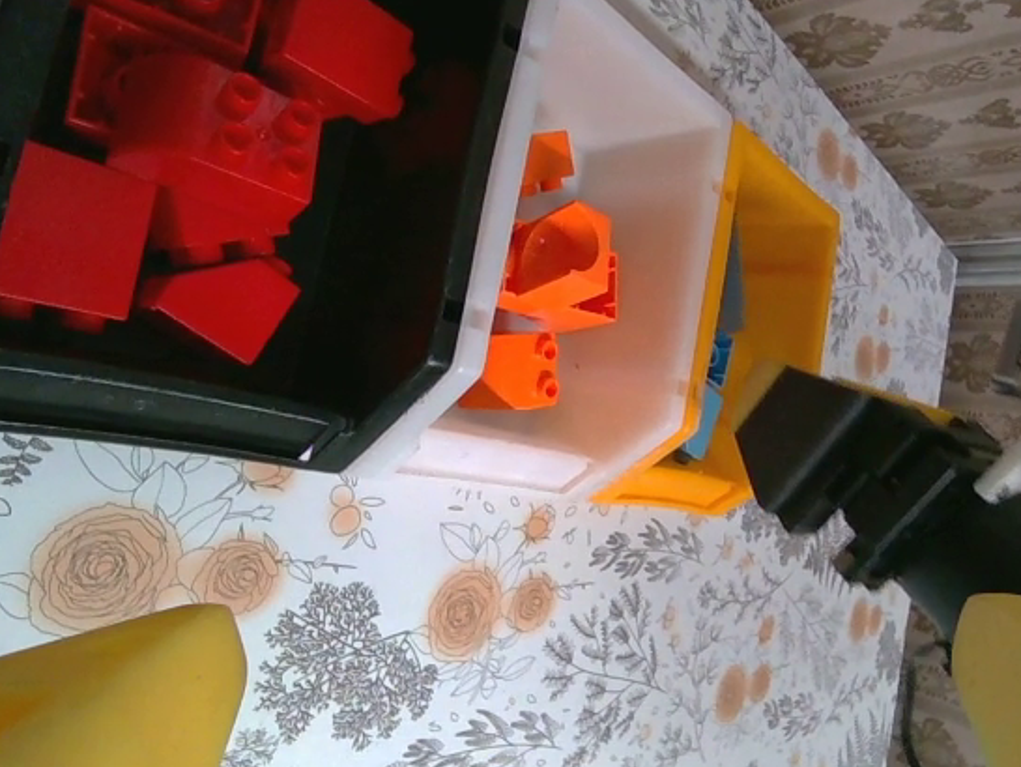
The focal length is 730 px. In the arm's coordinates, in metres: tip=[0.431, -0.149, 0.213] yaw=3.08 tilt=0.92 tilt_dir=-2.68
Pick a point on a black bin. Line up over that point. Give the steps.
Black bin: pixel (167, 418)
Spot straight below the gripper: (125, 468)
Error right in the image ≈ 0.001 m
Error up in the image ≈ 0.018 m
Image right, in the arm's axes = (cos(yaw), sin(yaw)) = (cos(3.08), sin(3.08)) = (-0.998, 0.062)
Image up, in the arm's axes = (-sin(yaw), cos(yaw)) = (-0.062, -0.998)
Move = error right × image right + error up × image up = 0.001 × (-0.998, 0.062) + 0.018 × (-0.062, -0.998) = (-0.002, -0.018) m
Goal = tip + move = (0.431, -0.149) + (-0.002, -0.018) = (0.429, -0.167) m
Length of the move = √((-0.002)² + (-0.018)²) = 0.018 m
Lined up before moving (within 0.02 m)? 0.018 < 0.02, so yes
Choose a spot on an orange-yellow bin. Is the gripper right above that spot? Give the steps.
Orange-yellow bin: pixel (786, 255)
Spot straight below the gripper: (125, 468)
Error right in the image ≈ 0.315 m
Error up in the image ≈ 0.083 m
Image right, in the arm's axes = (cos(yaw), sin(yaw)) = (cos(3.08), sin(3.08)) = (-0.998, 0.062)
Image up, in the arm's axes = (-sin(yaw), cos(yaw)) = (-0.062, -0.998)
Move = error right × image right + error up × image up = 0.315 × (-0.998, 0.062) + 0.083 × (-0.062, -0.998) = (-0.320, -0.063) m
Goal = tip + move = (0.431, -0.149) + (-0.320, -0.063) = (0.111, -0.212) m
Length of the move = √((-0.320)² + (-0.063)²) = 0.326 m
Lined up (within 0.02 m)? 0.326 ≥ 0.02, so no
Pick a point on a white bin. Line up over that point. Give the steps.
White bin: pixel (616, 103)
Spot straight below the gripper: (125, 468)
Error right in the image ≈ 0.164 m
Error up in the image ≈ 0.132 m
Image right, in the arm's axes = (cos(yaw), sin(yaw)) = (cos(3.08), sin(3.08)) = (-0.998, 0.062)
Image up, in the arm's axes = (-sin(yaw), cos(yaw)) = (-0.062, -0.998)
Move = error right × image right + error up × image up = 0.164 × (-0.998, 0.062) + 0.132 × (-0.062, -0.998) = (-0.172, -0.122) m
Goal = tip + move = (0.431, -0.149) + (-0.172, -0.122) = (0.259, -0.271) m
Length of the move = √((-0.172)² + (-0.122)²) = 0.211 m
Lined up before moving (within 0.02 m)? 0.211 ≥ 0.02, so no
